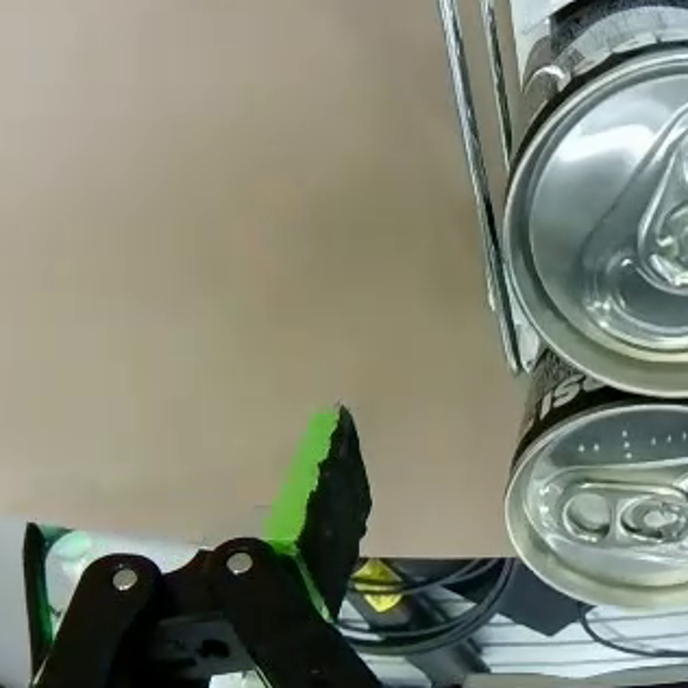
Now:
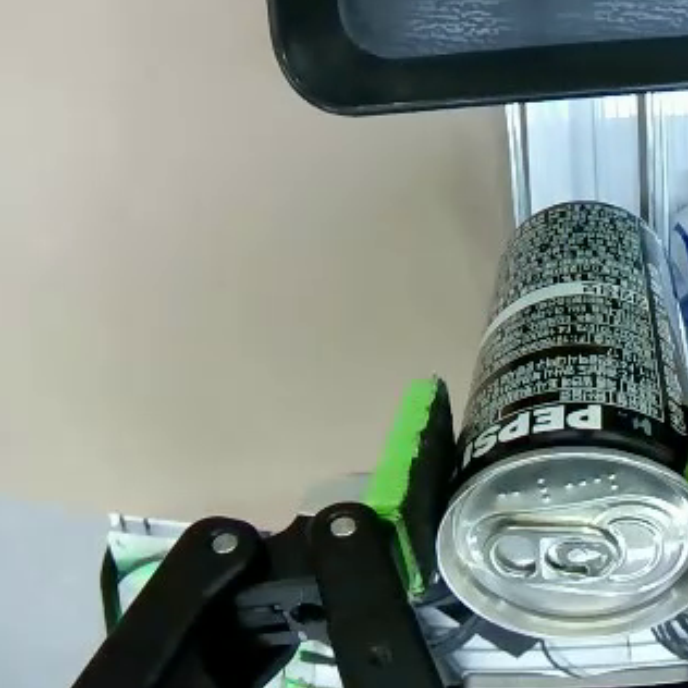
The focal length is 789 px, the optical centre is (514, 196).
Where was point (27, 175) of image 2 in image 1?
out of view
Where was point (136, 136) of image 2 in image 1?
out of view
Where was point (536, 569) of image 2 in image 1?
moved
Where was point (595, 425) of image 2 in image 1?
moved
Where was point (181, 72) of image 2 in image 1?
out of view
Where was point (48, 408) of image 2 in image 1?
out of view
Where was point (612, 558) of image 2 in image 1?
moved
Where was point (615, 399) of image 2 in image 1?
moved
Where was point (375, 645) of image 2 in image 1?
on the gripper
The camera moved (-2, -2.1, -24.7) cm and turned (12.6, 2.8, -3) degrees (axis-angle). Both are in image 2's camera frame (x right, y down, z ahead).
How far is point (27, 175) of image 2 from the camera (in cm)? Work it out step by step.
Same point in image 1: out of view, so can't triangulate
Estimated depth ≈ 47.9 cm
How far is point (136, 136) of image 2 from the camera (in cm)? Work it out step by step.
Same point in image 1: out of view, so can't triangulate
Estimated depth ≈ 47.1 cm
